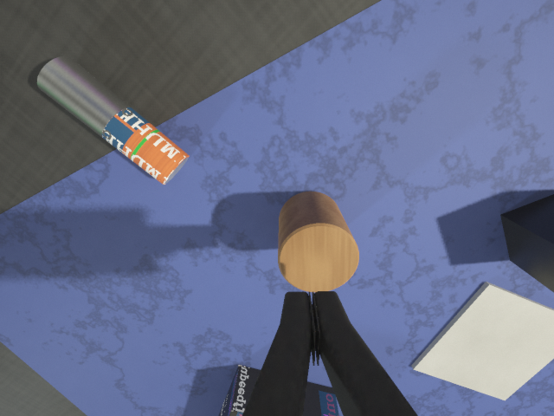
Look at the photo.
[request] delta depth the tile seen at (492, 343) vs the cylinder seen at (315, 243)?
[reply] 8 cm
[request] Which is further off, point (140, 135) or point (426, 326)?
[reply] point (426, 326)
[request] Q: distance between the tile seen at (492, 343) and the cylinder seen at (315, 243)?
[reply] 18 cm
[request] Report the depth value at the battery seen at (111, 118).
[reply] 13 cm
[request] What is the depth value of point (318, 141)?
[reply] 15 cm
[request] camera to point (245, 312) distance pls
[reply] 20 cm
[request] Find the depth of point (150, 109).
[reply] 15 cm
[request] What depth does the camera see point (537, 112) at?
[reply] 14 cm
